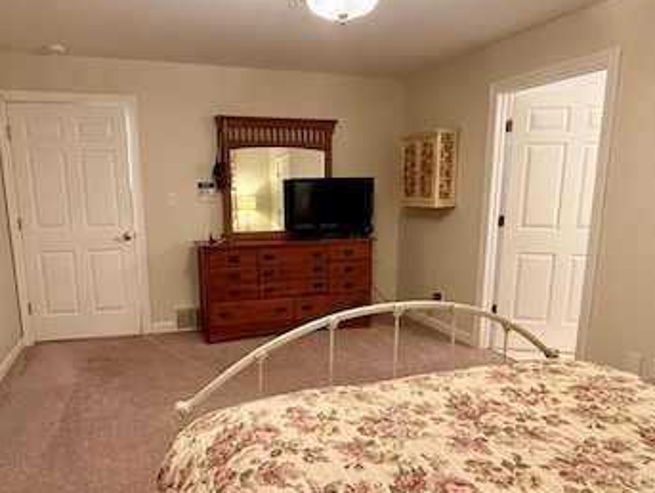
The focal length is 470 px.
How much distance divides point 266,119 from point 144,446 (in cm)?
303

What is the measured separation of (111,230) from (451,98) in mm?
3157

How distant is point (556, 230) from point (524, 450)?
2.93 metres

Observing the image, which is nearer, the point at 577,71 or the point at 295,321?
the point at 577,71

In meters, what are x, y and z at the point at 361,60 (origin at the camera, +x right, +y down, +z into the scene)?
(0.27, -1.54, 4.15)

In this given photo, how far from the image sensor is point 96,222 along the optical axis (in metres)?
4.00

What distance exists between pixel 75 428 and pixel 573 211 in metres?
3.70

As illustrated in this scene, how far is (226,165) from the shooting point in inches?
167

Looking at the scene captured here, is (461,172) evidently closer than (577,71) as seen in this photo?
No

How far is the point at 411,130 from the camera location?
4799mm

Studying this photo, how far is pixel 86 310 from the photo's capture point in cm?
403

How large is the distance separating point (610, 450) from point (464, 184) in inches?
124

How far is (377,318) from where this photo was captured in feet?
16.0

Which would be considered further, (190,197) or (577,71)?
(190,197)

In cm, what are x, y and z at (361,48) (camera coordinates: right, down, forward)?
(24, -150, 382)

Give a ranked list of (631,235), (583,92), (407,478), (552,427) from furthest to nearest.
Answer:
1. (583,92)
2. (631,235)
3. (552,427)
4. (407,478)

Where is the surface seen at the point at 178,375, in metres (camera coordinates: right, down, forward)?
(-1.09, 0.95, 3.26)

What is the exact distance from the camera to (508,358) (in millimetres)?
3609

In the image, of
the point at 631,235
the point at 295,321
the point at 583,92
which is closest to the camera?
the point at 631,235

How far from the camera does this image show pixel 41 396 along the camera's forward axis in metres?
2.87

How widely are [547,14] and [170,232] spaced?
3.25 meters

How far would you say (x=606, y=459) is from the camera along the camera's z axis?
1105 mm

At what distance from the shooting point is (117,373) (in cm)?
328
